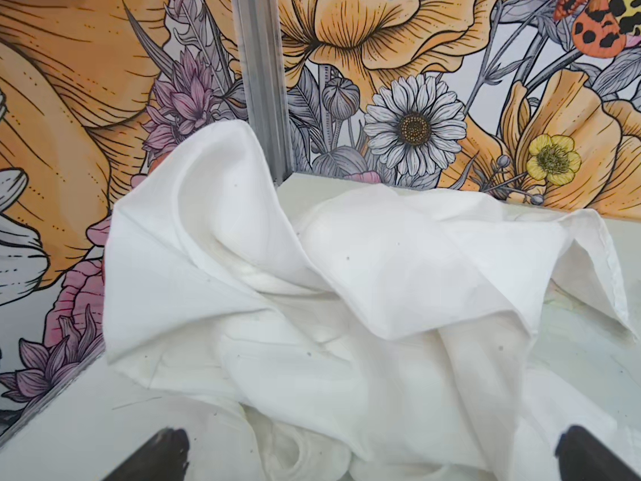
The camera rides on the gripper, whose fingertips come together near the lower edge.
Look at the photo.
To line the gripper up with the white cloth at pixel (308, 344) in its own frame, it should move 28 mm to the left and 32 mm down.
